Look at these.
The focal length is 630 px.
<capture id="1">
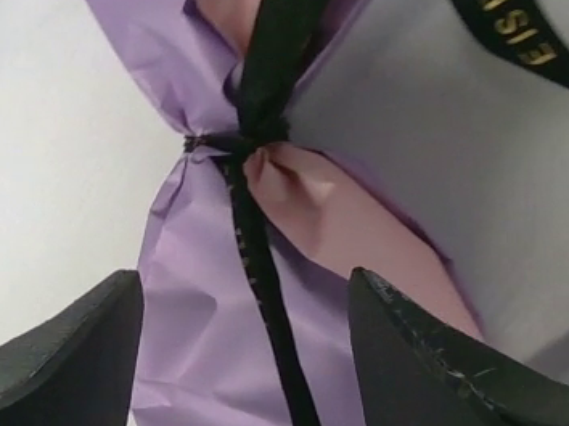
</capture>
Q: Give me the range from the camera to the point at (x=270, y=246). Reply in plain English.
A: The z-distance from the camera to the point at (x=270, y=246) is 21.0 cm.
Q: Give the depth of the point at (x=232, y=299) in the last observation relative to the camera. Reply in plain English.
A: The point at (x=232, y=299) in the last observation appears at a camera distance of 22.1 cm.
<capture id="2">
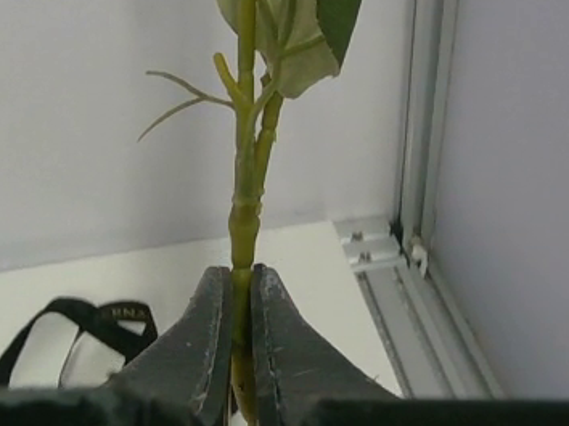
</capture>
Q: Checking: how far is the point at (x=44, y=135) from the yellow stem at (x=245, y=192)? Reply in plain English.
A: The actual distance between the point at (x=44, y=135) and the yellow stem at (x=245, y=192) is close to 41.9 cm.
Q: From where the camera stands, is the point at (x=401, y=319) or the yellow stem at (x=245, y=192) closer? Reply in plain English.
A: Between the point at (x=401, y=319) and the yellow stem at (x=245, y=192), the lens is nearest to the yellow stem at (x=245, y=192).
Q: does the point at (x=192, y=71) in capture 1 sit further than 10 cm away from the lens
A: Yep
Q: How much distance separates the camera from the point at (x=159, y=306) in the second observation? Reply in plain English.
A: The z-distance from the camera to the point at (x=159, y=306) in the second observation is 52.5 cm.
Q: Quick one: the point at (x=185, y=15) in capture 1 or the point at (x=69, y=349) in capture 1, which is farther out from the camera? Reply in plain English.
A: For the point at (x=69, y=349) in capture 1 versus the point at (x=185, y=15) in capture 1, the deeper object is the point at (x=185, y=15) in capture 1.
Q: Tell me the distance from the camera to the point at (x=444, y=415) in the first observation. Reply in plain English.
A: The camera sees the point at (x=444, y=415) in the first observation at a depth of 7.9 cm.
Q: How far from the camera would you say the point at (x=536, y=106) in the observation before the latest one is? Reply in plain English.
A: The point at (x=536, y=106) in the observation before the latest one is at a depth of 21.9 cm.
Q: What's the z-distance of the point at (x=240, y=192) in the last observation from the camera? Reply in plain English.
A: The distance from the camera to the point at (x=240, y=192) in the last observation is 13.7 cm.
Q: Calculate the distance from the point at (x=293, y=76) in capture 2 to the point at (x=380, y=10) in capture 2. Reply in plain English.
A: The distance of the point at (x=293, y=76) in capture 2 from the point at (x=380, y=10) in capture 2 is about 39.9 cm.
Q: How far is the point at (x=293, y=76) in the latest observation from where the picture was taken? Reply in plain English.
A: Seen from the camera, the point at (x=293, y=76) in the latest observation lies at a depth of 12.9 cm.
